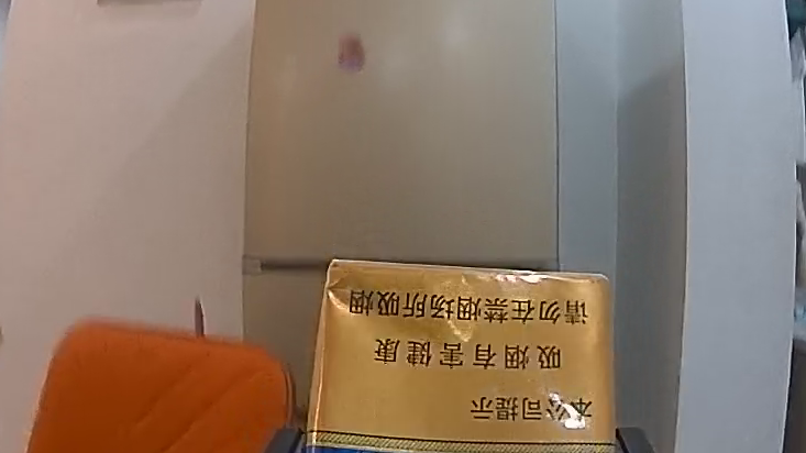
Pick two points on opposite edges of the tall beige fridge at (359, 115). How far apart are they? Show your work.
True size: about 51.1 cm
Opposite edges: (249, 115), (555, 115)
Apparent size = 555 - 249 = 306 px
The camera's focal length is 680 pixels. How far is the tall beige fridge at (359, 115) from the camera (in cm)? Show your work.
Depth = focal length * true size / apparent size = 680 * 51.1 / 306 = 113.6 cm
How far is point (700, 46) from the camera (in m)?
1.183
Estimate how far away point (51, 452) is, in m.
0.599
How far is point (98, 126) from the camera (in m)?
1.545
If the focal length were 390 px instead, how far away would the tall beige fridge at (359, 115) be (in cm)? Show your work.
Depth = focal length * true size / apparent size = 390 * 51.1 / 306 = 65.1 cm
